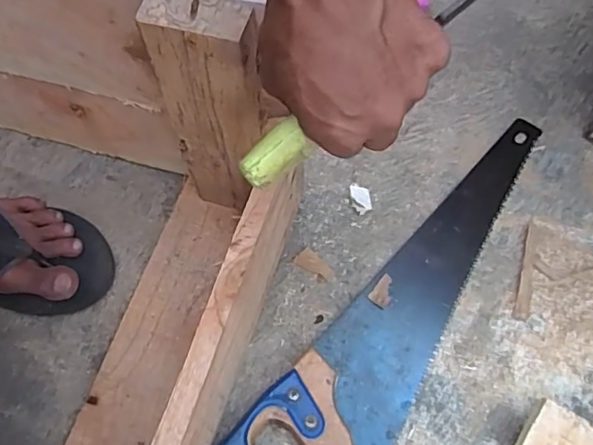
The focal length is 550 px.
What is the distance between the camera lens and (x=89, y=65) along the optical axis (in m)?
0.461

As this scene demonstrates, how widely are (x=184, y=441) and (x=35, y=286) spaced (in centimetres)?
24.2

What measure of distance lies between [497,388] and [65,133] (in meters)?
0.509

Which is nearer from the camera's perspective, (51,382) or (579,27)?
(51,382)

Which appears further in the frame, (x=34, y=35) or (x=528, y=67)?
(x=528, y=67)

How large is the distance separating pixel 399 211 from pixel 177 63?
0.987 ft

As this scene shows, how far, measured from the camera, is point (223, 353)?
41.6 centimetres

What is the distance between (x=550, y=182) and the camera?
1.946 feet

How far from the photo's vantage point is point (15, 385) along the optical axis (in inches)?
19.55

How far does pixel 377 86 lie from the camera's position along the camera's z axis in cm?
28.0

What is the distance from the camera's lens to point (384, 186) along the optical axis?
59.1 cm

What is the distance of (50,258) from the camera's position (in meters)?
0.529

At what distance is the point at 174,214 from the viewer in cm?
55.0

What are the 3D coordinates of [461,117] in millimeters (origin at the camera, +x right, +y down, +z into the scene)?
(187, -120, 636)

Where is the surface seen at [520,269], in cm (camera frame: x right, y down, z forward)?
(21.6, 4.5, 54.4)

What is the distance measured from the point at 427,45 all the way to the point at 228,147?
20.4 centimetres

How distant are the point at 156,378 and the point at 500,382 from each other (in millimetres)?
305

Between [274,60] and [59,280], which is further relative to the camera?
[59,280]

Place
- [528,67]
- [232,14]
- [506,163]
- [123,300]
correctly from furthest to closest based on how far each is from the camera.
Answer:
[528,67] > [506,163] > [123,300] > [232,14]

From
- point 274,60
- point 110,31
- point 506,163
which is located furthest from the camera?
point 506,163

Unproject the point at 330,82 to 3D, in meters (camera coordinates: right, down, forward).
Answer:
(0.016, -0.070, 0.274)

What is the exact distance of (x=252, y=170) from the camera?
0.319 m

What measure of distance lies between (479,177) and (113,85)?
384 millimetres
